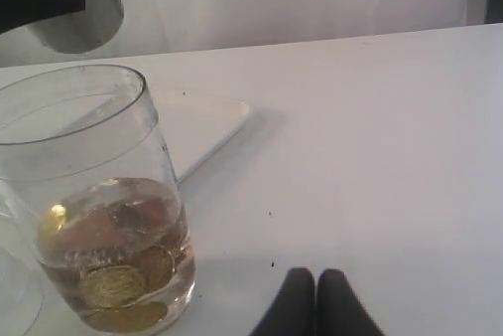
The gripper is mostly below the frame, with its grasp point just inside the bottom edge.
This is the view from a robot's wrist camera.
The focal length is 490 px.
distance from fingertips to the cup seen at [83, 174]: 15.0 centimeters
